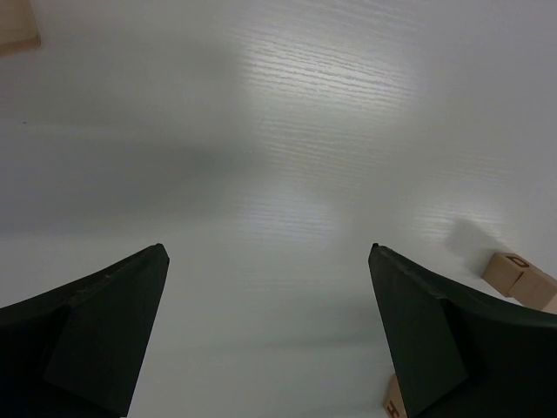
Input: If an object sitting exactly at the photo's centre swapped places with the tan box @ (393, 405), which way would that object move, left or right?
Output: right
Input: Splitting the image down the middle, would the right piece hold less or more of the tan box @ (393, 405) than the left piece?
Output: more
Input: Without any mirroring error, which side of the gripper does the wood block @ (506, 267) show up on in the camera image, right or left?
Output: right
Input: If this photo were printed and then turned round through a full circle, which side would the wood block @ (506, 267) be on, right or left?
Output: right
